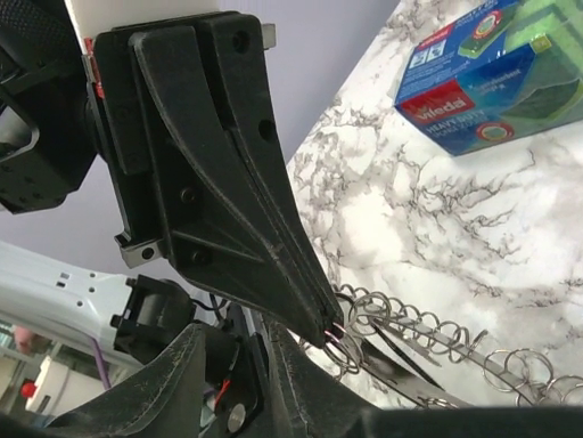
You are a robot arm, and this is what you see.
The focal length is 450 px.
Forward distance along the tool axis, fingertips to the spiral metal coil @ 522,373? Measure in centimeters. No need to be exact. 3 centimeters
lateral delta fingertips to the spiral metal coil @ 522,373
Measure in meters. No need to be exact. 0.15 meters right
